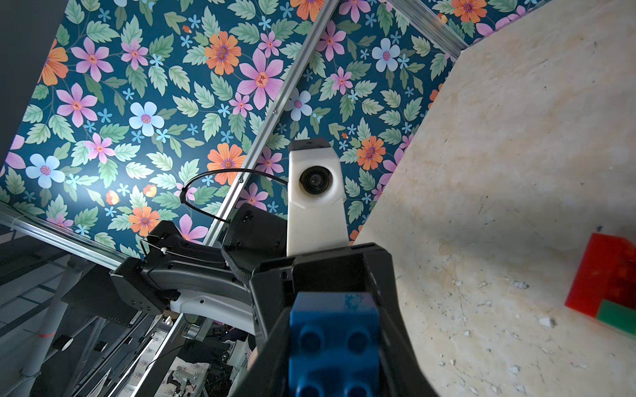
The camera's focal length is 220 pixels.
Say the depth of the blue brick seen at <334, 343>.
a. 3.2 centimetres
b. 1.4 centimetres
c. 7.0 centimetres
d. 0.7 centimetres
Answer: c. 7.0 centimetres
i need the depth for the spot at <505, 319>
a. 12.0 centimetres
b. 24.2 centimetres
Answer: b. 24.2 centimetres
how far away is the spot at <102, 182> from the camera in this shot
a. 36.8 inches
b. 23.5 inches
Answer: b. 23.5 inches
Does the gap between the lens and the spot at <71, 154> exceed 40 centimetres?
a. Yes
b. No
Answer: a. Yes
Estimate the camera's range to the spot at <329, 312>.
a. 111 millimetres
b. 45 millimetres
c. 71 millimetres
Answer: c. 71 millimetres
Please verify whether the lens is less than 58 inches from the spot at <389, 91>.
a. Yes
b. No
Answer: a. Yes
